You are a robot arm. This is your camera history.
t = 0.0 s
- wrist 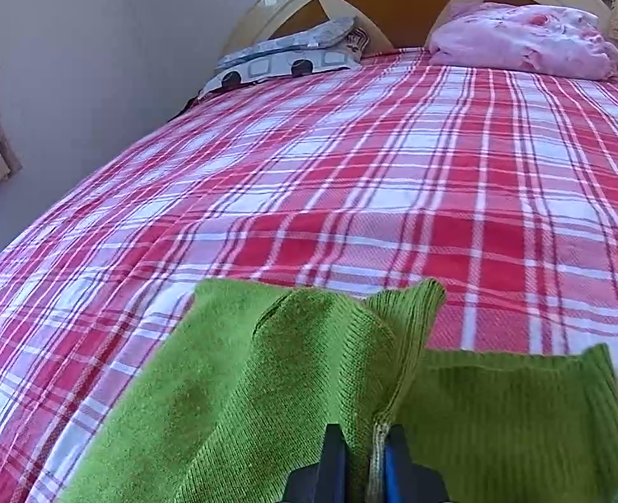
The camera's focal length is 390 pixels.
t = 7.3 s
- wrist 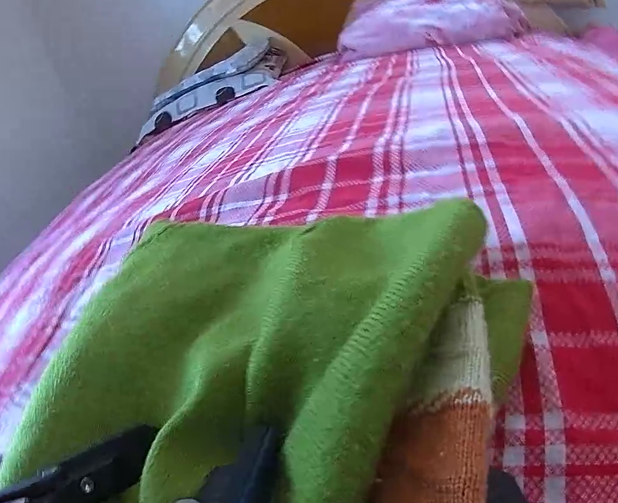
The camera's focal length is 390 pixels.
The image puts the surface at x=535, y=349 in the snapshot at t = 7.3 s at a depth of 4.9 in.
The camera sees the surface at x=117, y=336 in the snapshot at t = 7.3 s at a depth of 6.2 in.
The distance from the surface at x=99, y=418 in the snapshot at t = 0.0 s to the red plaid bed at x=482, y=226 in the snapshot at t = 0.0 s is 12.8 in.
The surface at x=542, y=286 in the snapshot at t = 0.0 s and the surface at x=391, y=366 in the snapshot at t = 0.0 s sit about 6.2 in from each other.
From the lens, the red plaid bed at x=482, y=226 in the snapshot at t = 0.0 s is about 11.4 in away.
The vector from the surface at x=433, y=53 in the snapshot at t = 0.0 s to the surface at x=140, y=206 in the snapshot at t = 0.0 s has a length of 38.0 in.
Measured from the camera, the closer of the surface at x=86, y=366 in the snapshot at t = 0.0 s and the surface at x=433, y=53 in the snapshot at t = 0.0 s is the surface at x=86, y=366 in the snapshot at t = 0.0 s.
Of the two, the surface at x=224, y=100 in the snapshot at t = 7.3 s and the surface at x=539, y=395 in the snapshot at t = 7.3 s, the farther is the surface at x=224, y=100 in the snapshot at t = 7.3 s.
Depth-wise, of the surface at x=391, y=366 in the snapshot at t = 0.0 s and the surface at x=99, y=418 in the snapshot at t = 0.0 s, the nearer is the surface at x=391, y=366 in the snapshot at t = 0.0 s.
